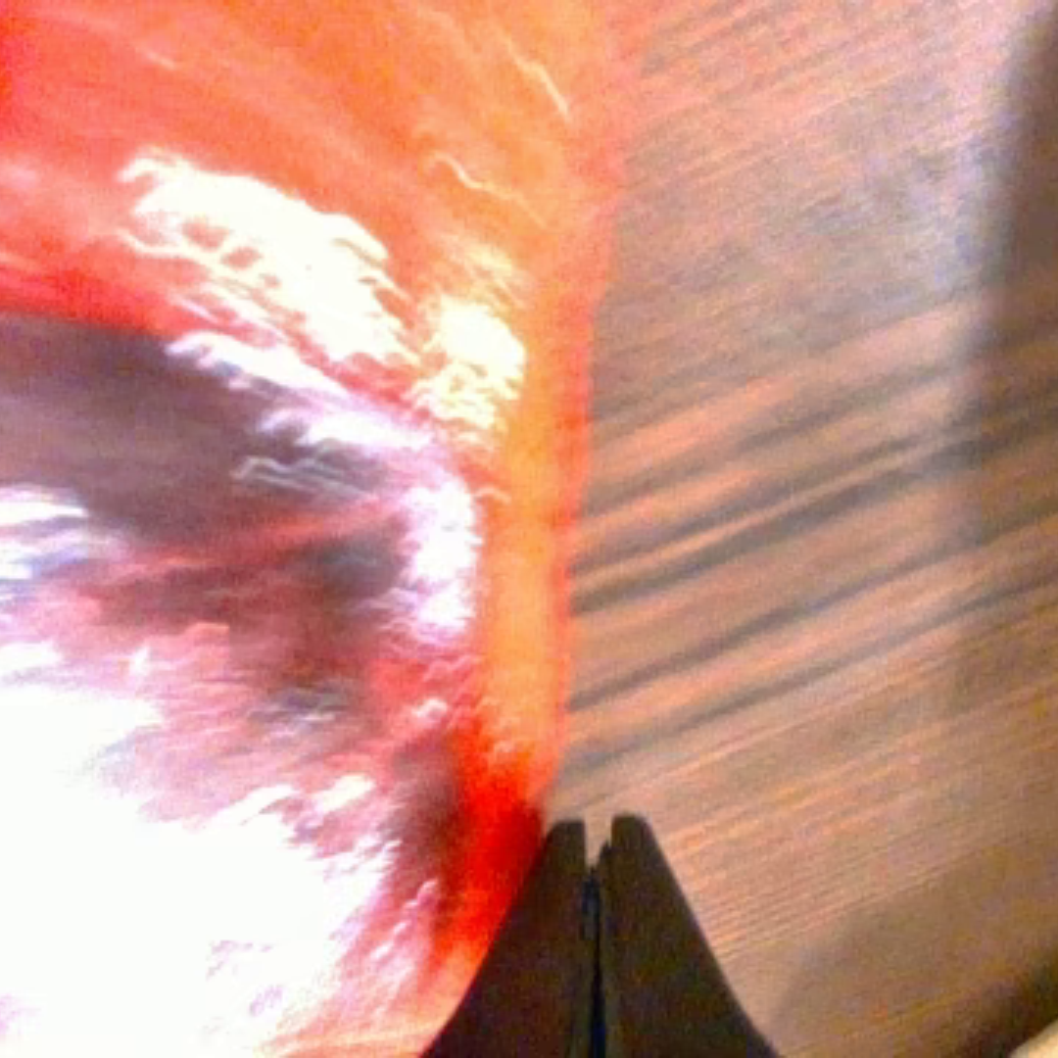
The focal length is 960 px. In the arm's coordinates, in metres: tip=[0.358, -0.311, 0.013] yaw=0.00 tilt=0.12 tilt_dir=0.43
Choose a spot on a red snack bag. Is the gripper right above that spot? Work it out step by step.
Red snack bag: pixel (130, 265)
Where the gripper would land: (585, 769)
Gap right in the picture ≈ -0.039 m
Gap up in the picture ≈ 0.057 m
Picture right, in the arm's axes = (cos(yaw), sin(yaw)) = (cos(0.00), sin(0.00)) = (1.000, 0.000)
Picture up, in the arm's axes = (-sin(yaw), cos(yaw)) = (0.000, 1.000)
Move = gap right × picture right + gap up × picture up = -0.039 × (1.000, 0.000) + 0.057 × (0.000, 1.000) = (-0.039, 0.057) m
Target = tip + move = (0.358, -0.311) + (-0.039, 0.057) = (0.319, -0.254) m
Distance to move = √((-0.039)² + 0.057²) = 0.069 m
Lined up (within 0.02 m)? 0.069 ≥ 0.02, so no
